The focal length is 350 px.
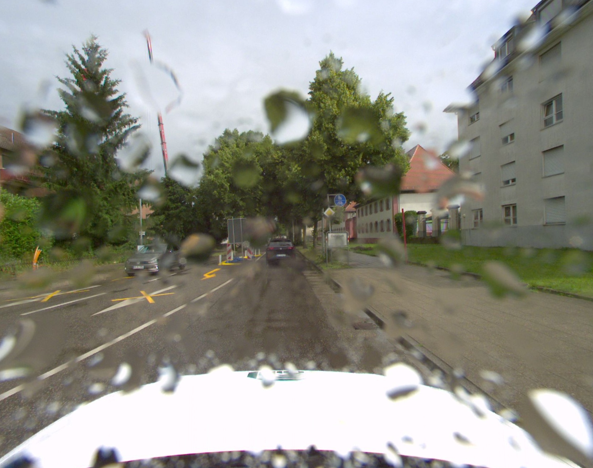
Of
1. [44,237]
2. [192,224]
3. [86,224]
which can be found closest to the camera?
[44,237]

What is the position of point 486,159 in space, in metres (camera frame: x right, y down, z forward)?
(13.68, -5.33, 26.41)

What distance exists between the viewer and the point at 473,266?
41.6 ft

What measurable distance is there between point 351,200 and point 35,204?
69.7ft

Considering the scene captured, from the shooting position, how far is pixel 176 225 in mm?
47721

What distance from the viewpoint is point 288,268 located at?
17106mm

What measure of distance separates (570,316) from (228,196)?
113 ft

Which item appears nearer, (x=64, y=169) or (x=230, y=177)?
(x=64, y=169)

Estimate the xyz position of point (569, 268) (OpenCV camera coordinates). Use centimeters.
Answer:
(821, 104, 1114)

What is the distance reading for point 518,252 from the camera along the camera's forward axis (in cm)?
1808

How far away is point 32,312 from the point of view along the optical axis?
6.97m

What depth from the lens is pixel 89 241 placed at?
23.8 meters

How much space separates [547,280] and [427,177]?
41765 millimetres

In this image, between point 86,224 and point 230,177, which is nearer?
point 86,224

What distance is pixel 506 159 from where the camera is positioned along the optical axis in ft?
79.5

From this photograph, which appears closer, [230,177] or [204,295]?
[204,295]

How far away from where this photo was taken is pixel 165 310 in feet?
24.3

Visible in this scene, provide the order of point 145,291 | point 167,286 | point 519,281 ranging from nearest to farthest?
point 519,281 → point 145,291 → point 167,286

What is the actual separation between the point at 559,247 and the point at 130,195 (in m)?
30.8

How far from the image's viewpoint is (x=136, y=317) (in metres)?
6.48

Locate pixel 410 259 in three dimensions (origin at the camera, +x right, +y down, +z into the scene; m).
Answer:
(5.48, 1.25, 17.43)

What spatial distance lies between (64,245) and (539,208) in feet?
107

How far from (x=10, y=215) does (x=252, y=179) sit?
23696 millimetres
